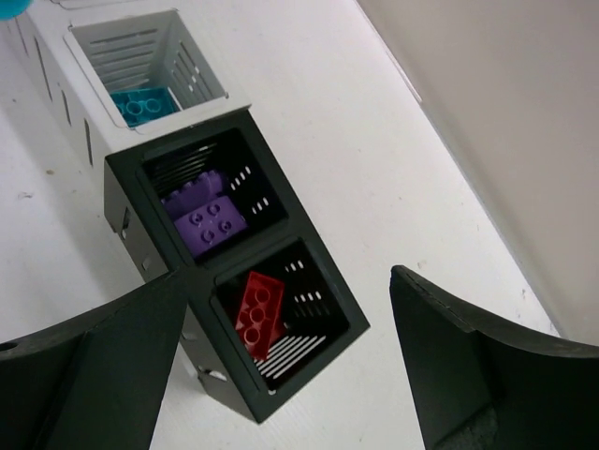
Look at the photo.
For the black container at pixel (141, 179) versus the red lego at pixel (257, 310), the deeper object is the red lego.
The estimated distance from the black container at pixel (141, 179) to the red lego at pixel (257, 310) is 135 millimetres.
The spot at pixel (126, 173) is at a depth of 223 millimetres.
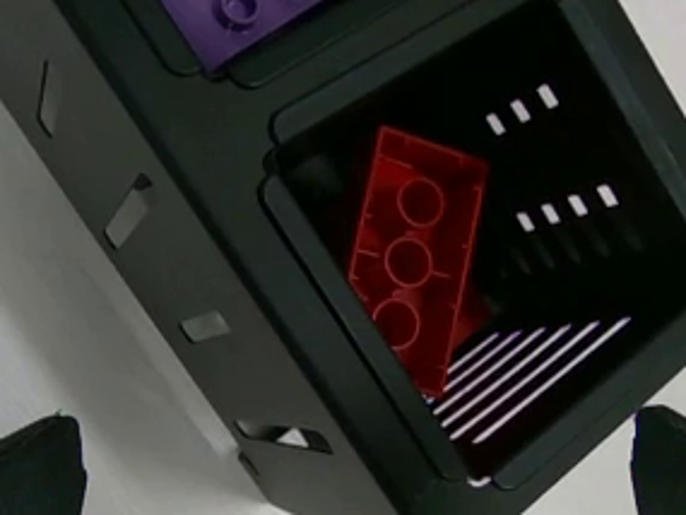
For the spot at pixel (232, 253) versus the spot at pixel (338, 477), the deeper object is the spot at pixel (338, 477).
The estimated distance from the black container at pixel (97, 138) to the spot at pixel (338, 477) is 87 millimetres.
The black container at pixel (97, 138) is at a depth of 202 millimetres.
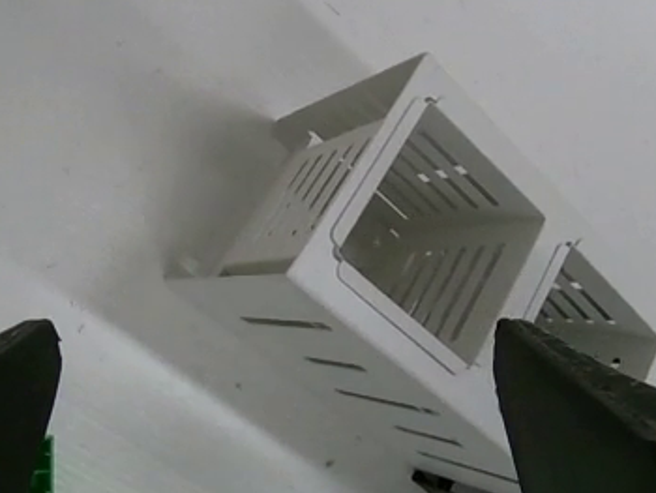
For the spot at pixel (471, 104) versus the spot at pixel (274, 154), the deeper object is the spot at pixel (274, 154).
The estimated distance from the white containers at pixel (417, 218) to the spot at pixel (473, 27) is 170 millimetres.
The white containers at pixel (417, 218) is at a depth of 372 millimetres.
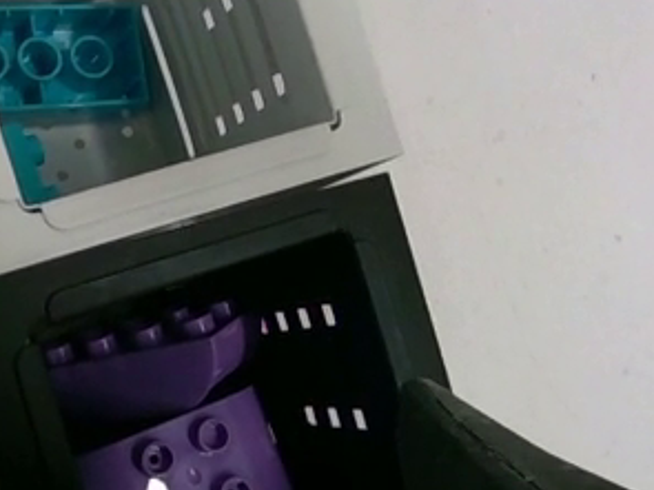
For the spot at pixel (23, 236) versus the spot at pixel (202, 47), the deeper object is the spot at pixel (202, 47).
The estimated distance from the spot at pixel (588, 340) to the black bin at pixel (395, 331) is 231 millimetres.
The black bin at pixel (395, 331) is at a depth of 203 millimetres.
